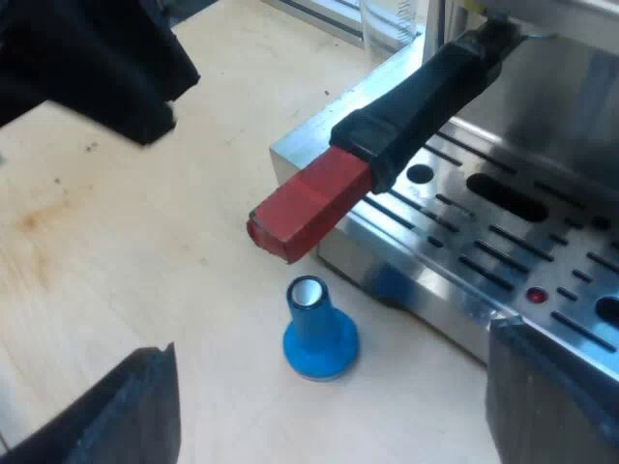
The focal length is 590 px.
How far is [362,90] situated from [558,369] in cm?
40.7

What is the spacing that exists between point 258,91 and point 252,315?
0.251 meters

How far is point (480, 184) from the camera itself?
0.391 m

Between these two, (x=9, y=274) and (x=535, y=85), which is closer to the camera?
(x=535, y=85)

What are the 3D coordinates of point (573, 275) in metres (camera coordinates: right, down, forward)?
(0.145, 0.019, 0.338)

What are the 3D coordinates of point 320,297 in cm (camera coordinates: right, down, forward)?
(0.1, 3.1, 33.7)

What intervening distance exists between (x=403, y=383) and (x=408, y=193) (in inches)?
4.84

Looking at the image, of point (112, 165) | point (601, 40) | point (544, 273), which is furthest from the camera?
point (112, 165)

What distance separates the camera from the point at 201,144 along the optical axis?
535 millimetres

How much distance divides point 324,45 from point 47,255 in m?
0.332

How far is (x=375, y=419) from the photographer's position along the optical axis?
360 millimetres

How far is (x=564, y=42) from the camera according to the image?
1.089 ft

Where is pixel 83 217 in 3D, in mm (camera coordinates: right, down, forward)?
(-196, -21, 497)

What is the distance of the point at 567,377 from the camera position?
3.43 inches

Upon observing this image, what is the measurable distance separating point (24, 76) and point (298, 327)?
19.9cm

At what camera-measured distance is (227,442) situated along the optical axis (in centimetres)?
36.4

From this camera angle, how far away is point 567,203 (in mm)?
370

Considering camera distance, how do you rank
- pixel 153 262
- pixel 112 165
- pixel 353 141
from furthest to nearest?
pixel 112 165
pixel 153 262
pixel 353 141

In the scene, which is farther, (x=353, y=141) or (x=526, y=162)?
(x=526, y=162)

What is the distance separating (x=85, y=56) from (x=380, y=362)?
0.253 meters

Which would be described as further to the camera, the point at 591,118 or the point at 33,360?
the point at 33,360

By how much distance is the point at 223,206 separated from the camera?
485mm

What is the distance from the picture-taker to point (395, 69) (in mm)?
484
